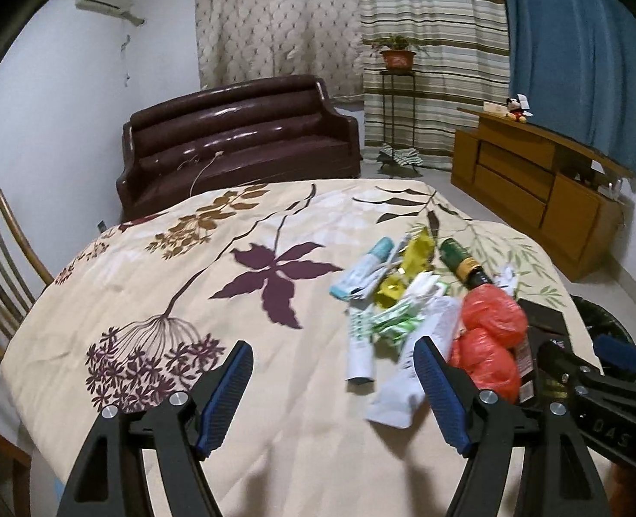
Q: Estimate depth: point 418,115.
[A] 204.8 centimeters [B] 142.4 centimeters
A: A
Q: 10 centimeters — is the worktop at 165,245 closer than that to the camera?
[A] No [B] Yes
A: A
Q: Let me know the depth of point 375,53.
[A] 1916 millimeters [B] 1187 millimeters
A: A
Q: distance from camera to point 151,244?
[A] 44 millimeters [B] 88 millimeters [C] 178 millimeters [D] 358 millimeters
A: D
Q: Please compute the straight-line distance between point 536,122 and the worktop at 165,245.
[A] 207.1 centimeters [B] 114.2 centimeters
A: A
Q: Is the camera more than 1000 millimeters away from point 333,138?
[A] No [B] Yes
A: B
